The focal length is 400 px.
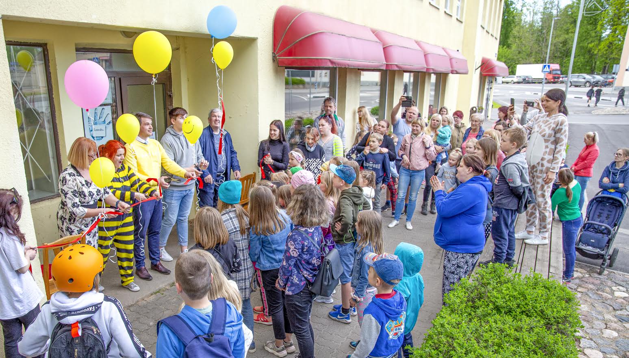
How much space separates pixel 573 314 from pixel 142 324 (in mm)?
4058

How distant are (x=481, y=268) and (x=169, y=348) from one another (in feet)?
9.56

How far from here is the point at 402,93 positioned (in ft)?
41.6

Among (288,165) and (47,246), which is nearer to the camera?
(47,246)

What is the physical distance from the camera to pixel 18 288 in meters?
3.02

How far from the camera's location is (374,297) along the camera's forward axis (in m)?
2.86

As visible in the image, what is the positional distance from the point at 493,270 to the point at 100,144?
5227mm

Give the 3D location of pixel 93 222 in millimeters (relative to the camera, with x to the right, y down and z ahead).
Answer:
(-2301, 451, 4164)

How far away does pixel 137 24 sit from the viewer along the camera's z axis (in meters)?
4.30

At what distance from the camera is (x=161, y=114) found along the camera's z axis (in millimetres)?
6512

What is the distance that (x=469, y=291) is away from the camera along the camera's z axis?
11.5ft

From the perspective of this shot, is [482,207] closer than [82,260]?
No

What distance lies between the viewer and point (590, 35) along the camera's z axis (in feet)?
172

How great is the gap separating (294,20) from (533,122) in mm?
3947

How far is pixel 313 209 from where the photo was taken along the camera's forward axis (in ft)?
10.9

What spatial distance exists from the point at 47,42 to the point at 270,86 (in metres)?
2.98

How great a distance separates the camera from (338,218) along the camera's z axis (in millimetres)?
4105

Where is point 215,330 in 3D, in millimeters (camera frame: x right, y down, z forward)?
(-534, 813, 2146)

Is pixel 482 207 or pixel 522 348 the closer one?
pixel 522 348

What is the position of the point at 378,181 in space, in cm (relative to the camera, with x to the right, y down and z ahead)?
(108, 4, 674)

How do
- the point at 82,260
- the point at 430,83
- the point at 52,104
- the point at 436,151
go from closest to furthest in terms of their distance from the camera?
1. the point at 82,260
2. the point at 52,104
3. the point at 436,151
4. the point at 430,83

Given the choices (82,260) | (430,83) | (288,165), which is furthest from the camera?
(430,83)

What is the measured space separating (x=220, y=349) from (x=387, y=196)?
6.41m
